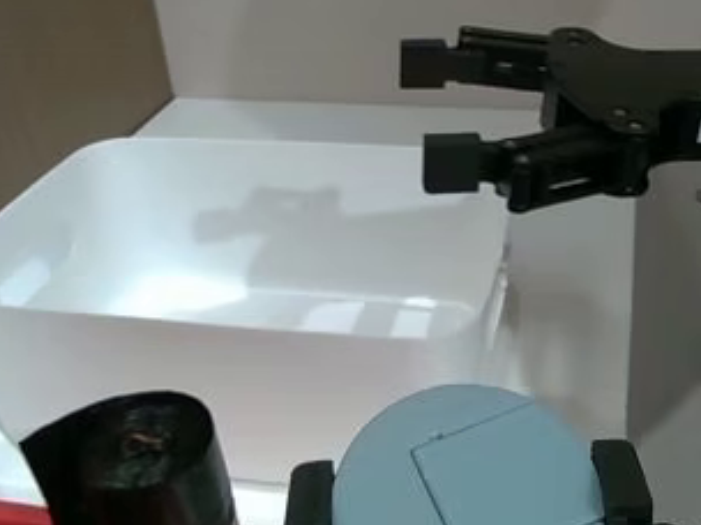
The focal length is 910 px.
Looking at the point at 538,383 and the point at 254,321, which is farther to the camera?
the point at 254,321

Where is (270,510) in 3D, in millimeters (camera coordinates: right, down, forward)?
(-41, 130, 495)

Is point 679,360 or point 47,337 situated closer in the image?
point 47,337

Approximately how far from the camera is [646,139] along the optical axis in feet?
0.920

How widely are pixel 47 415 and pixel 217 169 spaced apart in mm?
195

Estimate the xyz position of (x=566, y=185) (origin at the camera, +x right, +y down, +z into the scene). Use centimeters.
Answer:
(6.9, -2.5, 28.6)

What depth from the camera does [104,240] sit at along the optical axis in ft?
2.105

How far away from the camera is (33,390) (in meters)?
0.505

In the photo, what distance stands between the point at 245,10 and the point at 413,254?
0.390 meters

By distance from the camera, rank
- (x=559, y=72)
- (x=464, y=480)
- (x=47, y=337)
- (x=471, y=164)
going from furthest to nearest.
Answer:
(x=47, y=337) > (x=559, y=72) > (x=471, y=164) > (x=464, y=480)

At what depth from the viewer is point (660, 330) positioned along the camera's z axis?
987 millimetres

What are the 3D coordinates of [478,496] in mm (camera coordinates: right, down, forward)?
(23, 42, 166)

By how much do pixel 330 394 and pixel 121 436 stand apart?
0.516 feet

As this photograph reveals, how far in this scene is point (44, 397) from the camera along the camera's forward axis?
0.505 m

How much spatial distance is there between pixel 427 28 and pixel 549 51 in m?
0.543

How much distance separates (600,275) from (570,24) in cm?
27.5

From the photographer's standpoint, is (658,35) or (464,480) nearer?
(464,480)

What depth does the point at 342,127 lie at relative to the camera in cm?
87.9

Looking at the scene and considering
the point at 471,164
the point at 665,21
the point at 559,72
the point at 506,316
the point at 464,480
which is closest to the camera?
the point at 464,480

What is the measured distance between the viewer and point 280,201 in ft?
2.053

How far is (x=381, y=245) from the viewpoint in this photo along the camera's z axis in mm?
626

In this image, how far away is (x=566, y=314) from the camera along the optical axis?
0.624 m

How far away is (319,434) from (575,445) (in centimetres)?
30.9
